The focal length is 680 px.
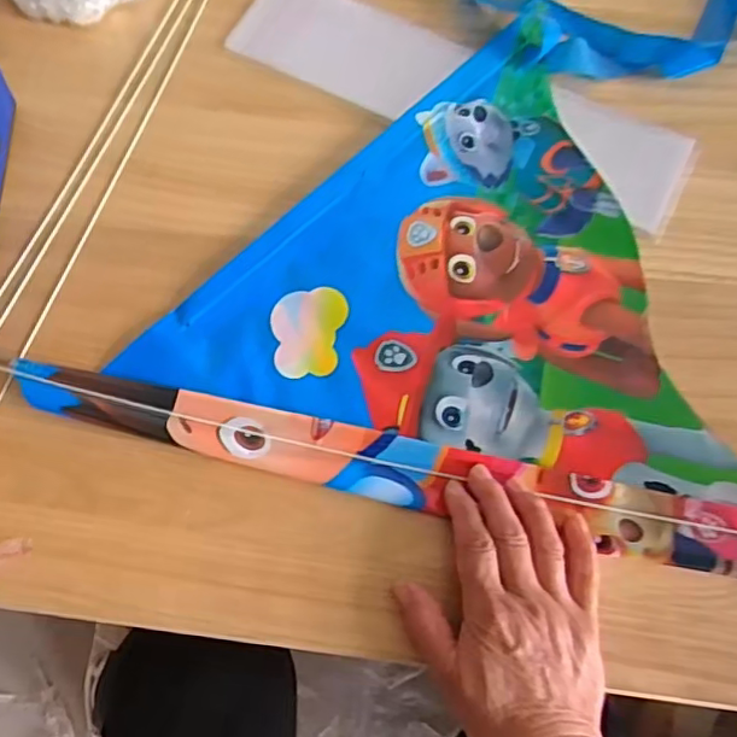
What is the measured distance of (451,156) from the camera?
0.53 m

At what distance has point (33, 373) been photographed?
0.40 m

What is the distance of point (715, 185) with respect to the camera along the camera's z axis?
55.8 centimetres

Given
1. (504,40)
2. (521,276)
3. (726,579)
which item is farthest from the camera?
(504,40)

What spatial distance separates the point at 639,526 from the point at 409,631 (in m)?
0.16

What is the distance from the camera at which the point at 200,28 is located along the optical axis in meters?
0.55

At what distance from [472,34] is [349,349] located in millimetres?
301

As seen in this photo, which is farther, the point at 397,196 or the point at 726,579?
the point at 397,196

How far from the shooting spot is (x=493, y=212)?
0.52 meters

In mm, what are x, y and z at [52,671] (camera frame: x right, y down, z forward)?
(-394, 380, 781)

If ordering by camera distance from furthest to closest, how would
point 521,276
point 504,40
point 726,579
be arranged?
point 504,40 → point 521,276 → point 726,579

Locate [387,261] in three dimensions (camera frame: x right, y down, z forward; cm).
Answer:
(1.0, -7.4, 49.0)

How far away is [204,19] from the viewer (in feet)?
1.81

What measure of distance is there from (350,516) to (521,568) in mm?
100

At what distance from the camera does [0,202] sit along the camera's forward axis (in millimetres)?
454

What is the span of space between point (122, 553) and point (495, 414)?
0.823ft

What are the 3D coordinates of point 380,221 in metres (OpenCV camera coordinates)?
(0.005, -0.103, 0.498)

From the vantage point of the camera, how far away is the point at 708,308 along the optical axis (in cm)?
52.2

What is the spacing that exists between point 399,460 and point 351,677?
0.52 m

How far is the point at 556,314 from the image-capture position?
496 millimetres

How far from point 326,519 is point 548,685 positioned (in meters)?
0.15

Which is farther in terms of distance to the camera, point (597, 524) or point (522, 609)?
point (597, 524)

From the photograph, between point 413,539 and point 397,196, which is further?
point 397,196
